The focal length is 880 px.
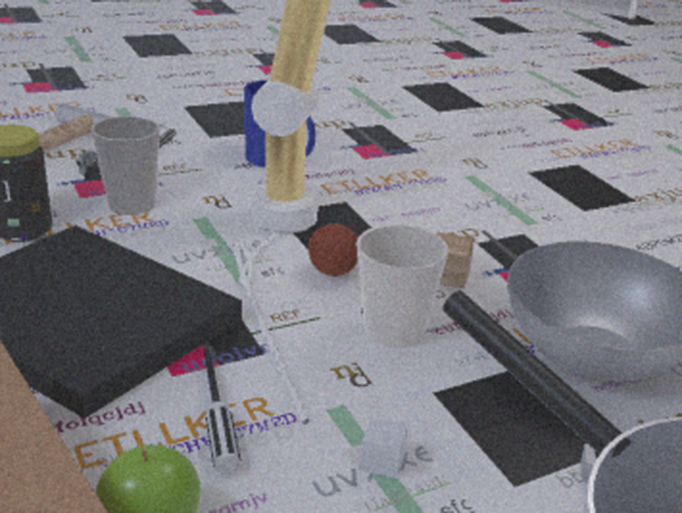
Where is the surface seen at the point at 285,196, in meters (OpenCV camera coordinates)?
(-0.063, -0.069, 1.034)

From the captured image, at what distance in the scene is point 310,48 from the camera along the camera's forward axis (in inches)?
37.28

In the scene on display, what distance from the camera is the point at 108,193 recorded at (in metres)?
1.057

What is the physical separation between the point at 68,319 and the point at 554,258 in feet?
1.568

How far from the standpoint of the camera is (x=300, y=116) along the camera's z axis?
3.179 feet

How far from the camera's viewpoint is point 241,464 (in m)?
0.707

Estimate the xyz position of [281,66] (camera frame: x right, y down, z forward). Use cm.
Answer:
(-6.2, -20.5, 95.9)

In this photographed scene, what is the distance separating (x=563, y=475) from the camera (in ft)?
2.306

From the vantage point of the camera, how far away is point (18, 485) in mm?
547

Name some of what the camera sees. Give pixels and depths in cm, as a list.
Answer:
- block (383, 446): 68.5 cm
- jar (14, 183): 95.9 cm
- ball (333, 250): 92.8 cm

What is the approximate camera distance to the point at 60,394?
756mm

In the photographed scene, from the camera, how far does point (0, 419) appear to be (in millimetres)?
597
